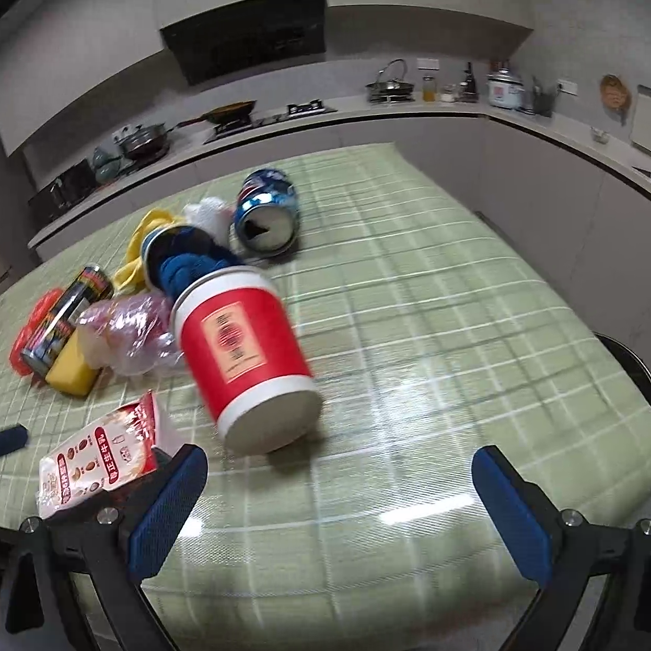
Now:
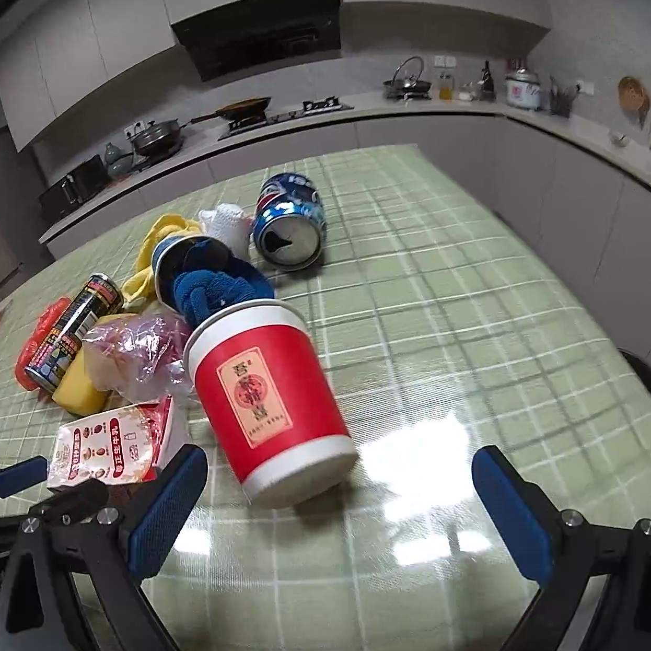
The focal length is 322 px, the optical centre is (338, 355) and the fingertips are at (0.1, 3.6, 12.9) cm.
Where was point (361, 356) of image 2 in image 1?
[330, 325]
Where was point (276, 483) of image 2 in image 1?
[249, 412]
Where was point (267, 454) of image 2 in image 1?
[241, 388]
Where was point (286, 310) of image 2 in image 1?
[260, 277]
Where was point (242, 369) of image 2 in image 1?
[222, 320]
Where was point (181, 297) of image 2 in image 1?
[167, 277]
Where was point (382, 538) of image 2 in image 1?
[348, 484]
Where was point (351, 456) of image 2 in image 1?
[316, 398]
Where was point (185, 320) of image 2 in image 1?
[171, 299]
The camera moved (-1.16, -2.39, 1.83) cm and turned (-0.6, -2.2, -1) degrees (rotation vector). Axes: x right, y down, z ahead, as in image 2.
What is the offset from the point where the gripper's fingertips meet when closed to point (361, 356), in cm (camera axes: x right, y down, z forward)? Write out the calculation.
Same point in image 1: (330, 325)
Lens distortion: small
Without the rotation = (330, 325) rotated by (0.6, 2.2, 1) degrees = (343, 322)
Disparity in y = 322 - 356 = -34 px
Pixels from centre = 322 - 355 = -33 px
Depth = (focal length × move down - pixels from centre × move ahead) / disparity = (322 × (-2.39) - (-33) × 1.83) / (-34) = (-769.58 - (-60.39)) / (-34) = -709.19 / (-34) = 20.9 cm
Right of the camera = (x - centre x) × depth / focal length = (361 - 338) × 20.9 / 322 = 1.5 cm
Down from the camera = (y - centre y) × depth / focal length = (356 - 355) × 20.9 / 322 = 0.1 cm
Offset = (right, down, depth) - fingertips = (1.5, 0.1, 20.9) - (0.1, 3.6, 12.9) = (1.4, -3.5, 8.0) cm
Is that point where the fingertips would close? no
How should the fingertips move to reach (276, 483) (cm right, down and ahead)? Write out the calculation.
Same point in image 1: (249, 412)
Lens distortion: too large to triangulate
Estimated depth ≈ 11.4 cm
Right of the camera ≈ -2.3 cm
Down from the camera ≈ 4.9 cm
Offset = (right, down, depth) - fingertips = (-2.3, 4.9, 11.4) - (0.1, 3.6, 12.9) = (-2.4, 1.3, -1.5) cm
Is that point where the fingertips would close? maybe
